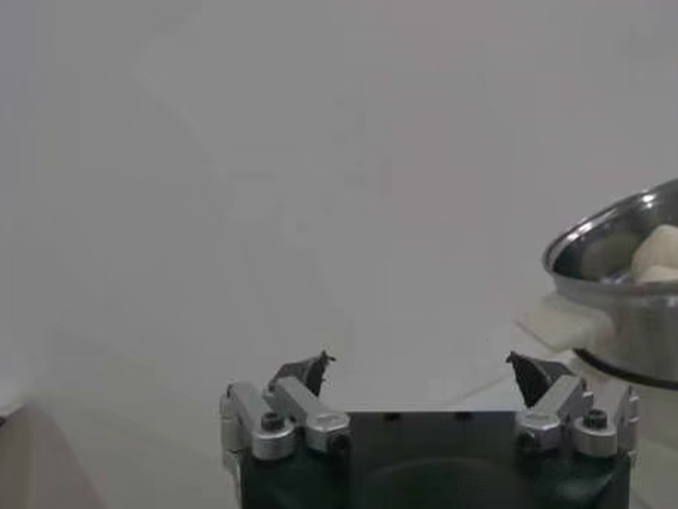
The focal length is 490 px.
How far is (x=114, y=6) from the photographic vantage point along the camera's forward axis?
60.0cm

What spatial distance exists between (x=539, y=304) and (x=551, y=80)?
1.313 ft

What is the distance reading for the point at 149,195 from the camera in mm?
640

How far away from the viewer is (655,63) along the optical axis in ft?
2.080

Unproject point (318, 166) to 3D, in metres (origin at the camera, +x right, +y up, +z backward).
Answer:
(-0.025, 0.115, -0.647)

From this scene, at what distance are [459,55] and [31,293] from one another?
622 mm

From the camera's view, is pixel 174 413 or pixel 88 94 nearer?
pixel 88 94

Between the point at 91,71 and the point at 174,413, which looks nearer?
the point at 91,71

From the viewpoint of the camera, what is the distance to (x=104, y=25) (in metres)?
0.603

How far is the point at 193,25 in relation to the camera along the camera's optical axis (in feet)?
2.001

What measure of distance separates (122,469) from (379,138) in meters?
0.567

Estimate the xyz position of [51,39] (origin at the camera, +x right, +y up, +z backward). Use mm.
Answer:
(-331, 250, -601)

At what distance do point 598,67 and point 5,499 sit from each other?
0.986 m

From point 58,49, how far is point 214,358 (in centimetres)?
41.8

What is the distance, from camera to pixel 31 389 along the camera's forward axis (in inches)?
26.37

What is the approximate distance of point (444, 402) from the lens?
2.301 feet

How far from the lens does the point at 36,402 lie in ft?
2.211

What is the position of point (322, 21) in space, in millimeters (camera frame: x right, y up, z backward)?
(-19, 294, -618)

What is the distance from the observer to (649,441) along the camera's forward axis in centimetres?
33.2

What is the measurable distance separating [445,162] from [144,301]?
1.433 feet

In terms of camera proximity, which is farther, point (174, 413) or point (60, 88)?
point (174, 413)
